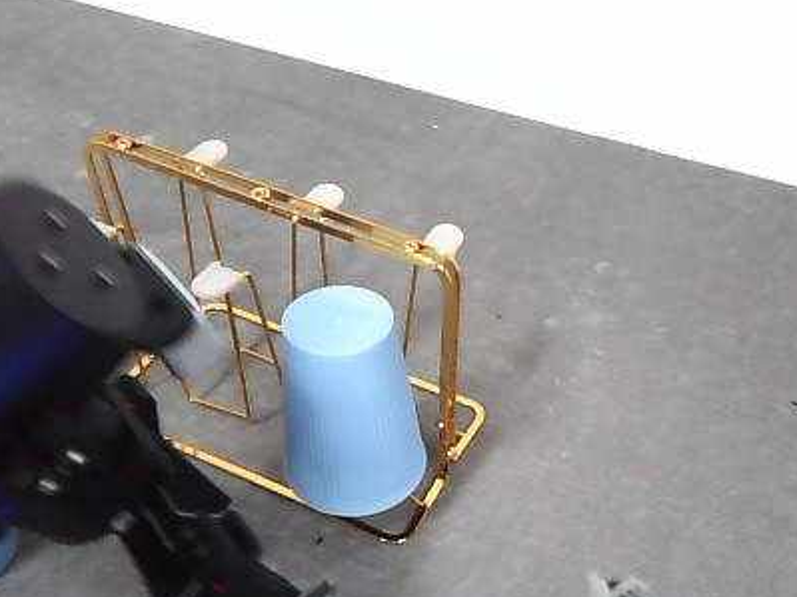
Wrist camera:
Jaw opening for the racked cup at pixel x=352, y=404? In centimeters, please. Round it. roughly 7 centimeters
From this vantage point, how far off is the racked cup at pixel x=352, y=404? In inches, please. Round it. roughly 18 inches
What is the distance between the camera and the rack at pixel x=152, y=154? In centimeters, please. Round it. roughly 51 centimeters
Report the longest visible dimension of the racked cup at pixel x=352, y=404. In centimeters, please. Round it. roughly 13 centimeters
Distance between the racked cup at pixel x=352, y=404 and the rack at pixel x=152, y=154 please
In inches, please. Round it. roughly 8 inches
